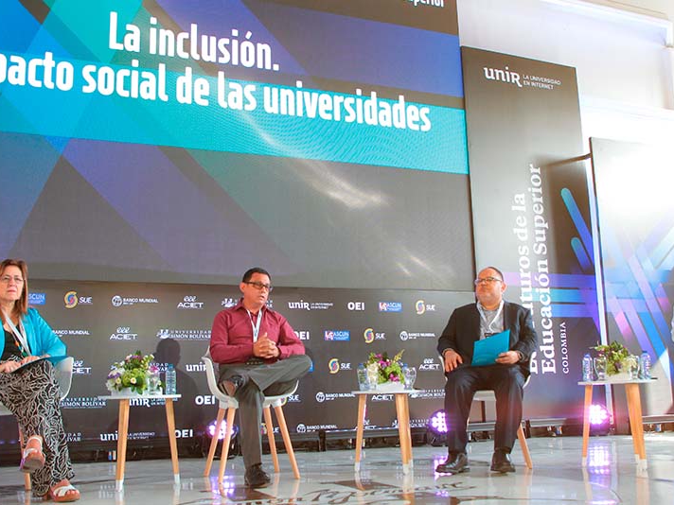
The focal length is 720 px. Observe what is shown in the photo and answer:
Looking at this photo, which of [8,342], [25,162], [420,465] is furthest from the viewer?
[25,162]

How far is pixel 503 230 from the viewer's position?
656 centimetres

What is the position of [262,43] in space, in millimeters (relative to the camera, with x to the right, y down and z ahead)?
(-622, -1758, 6016)

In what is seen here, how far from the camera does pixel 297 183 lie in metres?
5.88

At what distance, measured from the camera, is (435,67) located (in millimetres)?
6630

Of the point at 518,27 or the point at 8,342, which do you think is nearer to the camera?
the point at 8,342

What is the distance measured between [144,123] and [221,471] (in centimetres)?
297

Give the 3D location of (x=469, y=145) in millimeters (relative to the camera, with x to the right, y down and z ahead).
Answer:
(1213, -987, 6568)

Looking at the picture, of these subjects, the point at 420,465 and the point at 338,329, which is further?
the point at 338,329

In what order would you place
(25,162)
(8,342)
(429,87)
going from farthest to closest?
(429,87)
(25,162)
(8,342)

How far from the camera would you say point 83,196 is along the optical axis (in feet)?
17.2

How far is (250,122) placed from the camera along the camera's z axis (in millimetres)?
5837

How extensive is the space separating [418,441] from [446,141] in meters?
2.66

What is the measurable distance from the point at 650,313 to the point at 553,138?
1.94 metres

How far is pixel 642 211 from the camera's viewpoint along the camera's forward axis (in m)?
7.03

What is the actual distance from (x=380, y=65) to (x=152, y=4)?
2.00m

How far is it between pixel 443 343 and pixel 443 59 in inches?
138

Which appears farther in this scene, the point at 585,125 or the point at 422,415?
the point at 585,125

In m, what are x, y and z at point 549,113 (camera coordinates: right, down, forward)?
(2.10, -1.38, 7.05)

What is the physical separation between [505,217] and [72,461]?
4.15 meters

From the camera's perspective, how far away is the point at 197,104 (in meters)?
5.70

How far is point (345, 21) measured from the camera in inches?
250

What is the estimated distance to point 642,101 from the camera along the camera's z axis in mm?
7991
